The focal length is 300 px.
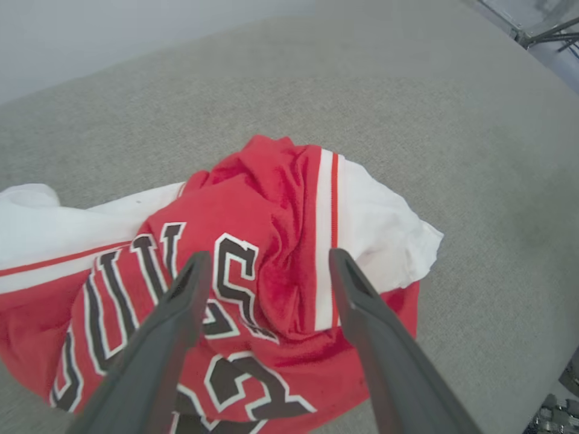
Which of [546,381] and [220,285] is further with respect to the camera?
[546,381]

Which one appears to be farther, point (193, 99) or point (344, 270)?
point (193, 99)

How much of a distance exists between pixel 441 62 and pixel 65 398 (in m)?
0.500

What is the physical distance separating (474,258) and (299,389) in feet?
0.669

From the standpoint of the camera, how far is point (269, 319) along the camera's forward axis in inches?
5.92

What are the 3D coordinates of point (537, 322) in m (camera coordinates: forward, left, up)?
(0.264, -0.218, -0.093)

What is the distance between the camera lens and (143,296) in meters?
0.144

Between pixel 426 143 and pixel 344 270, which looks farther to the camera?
pixel 426 143

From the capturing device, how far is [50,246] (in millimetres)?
168

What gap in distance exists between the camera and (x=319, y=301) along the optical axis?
6.21 inches

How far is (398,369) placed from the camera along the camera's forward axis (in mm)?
63

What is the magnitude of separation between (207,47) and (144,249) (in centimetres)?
26.9

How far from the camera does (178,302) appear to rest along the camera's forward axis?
78mm

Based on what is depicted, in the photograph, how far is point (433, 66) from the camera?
38.2 centimetres

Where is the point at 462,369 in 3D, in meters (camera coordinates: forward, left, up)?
(0.229, -0.131, -0.115)

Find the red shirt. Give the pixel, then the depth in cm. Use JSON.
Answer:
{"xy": [264, 204], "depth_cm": 16.3}

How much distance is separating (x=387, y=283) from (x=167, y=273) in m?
0.128

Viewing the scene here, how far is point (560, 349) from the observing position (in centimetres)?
26.0
